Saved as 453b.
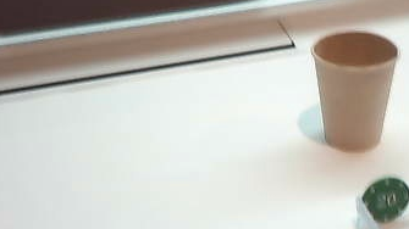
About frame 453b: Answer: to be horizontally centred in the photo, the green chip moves left.
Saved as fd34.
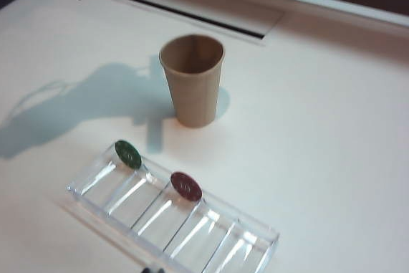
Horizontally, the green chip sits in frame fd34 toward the left.
